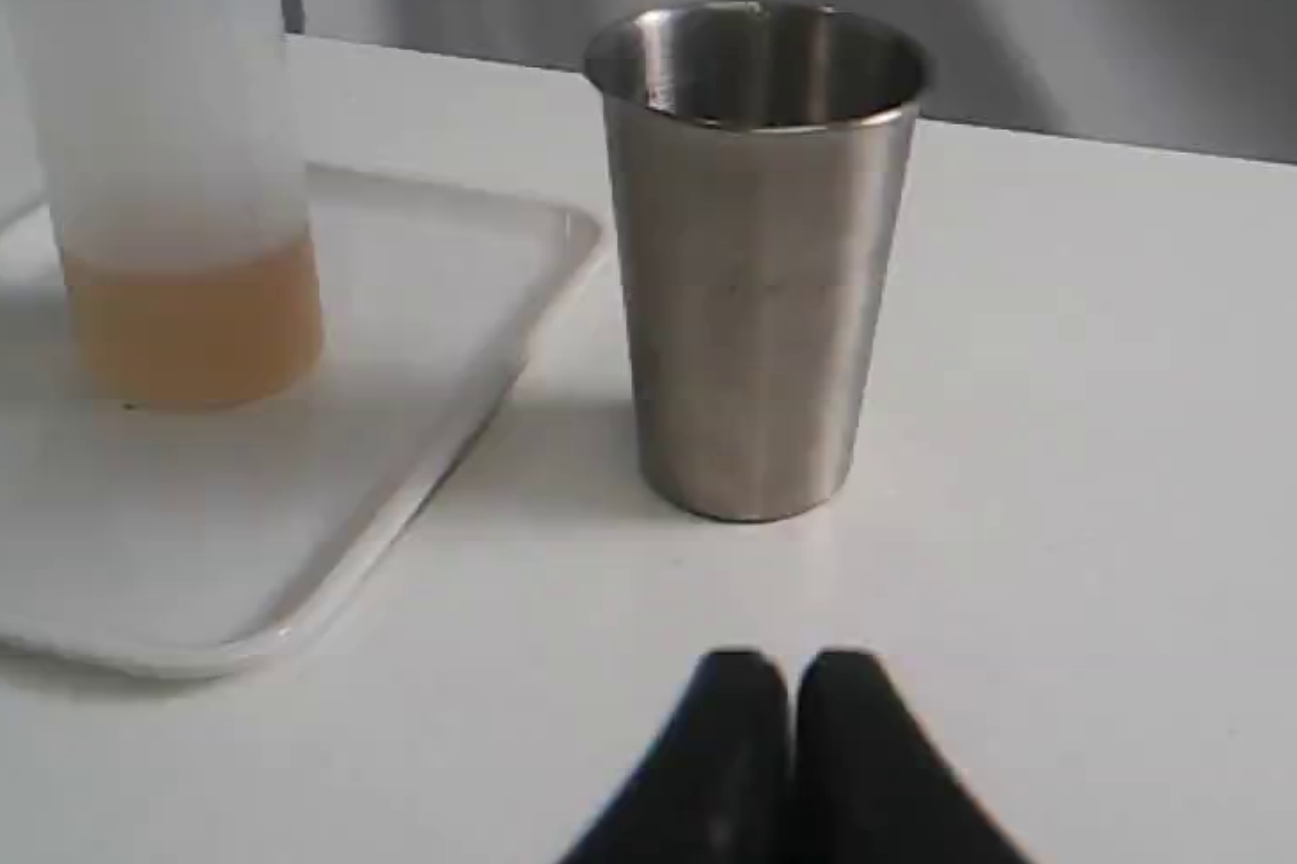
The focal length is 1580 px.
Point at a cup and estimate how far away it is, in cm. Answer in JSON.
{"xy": [753, 259], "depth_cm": 41.1}
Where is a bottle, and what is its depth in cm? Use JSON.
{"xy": [171, 149], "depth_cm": 43.5}
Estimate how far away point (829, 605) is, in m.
0.429
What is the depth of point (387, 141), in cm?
66.1
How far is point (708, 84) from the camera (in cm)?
46.3
